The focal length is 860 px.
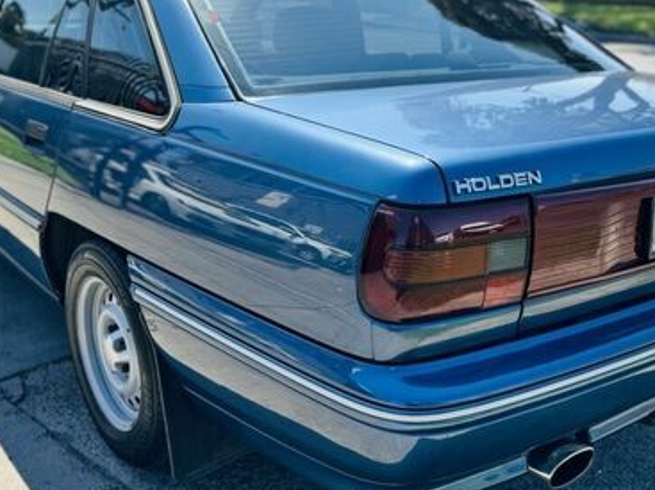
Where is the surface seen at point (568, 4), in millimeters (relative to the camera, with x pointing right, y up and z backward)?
(5297, 5297, -18561)

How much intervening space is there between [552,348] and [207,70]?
110 centimetres

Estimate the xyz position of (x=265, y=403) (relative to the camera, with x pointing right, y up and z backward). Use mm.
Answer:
(-141, -362, -1982)

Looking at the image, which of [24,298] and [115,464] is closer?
[115,464]

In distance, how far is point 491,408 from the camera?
1.74 meters

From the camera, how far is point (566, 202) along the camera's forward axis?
1815 mm

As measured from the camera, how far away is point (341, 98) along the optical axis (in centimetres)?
218

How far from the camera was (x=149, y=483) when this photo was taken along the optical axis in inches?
102

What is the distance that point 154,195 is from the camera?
224 cm

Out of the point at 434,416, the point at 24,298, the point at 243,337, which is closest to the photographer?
the point at 434,416

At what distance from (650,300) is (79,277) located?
172 cm

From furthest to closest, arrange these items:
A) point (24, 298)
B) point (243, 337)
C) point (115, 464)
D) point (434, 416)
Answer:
1. point (24, 298)
2. point (115, 464)
3. point (243, 337)
4. point (434, 416)

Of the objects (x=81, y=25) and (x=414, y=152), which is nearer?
(x=414, y=152)

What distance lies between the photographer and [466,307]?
5.83 ft

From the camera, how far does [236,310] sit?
203 cm

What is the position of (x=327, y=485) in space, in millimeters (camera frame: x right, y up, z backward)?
(1, -539, -1942)

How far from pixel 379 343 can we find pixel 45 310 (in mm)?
2510

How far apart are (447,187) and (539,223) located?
251mm

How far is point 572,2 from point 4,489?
18622mm

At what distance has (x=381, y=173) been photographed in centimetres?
171

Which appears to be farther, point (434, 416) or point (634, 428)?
point (634, 428)

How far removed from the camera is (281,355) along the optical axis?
6.24 ft

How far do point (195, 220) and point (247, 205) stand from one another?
0.21 meters
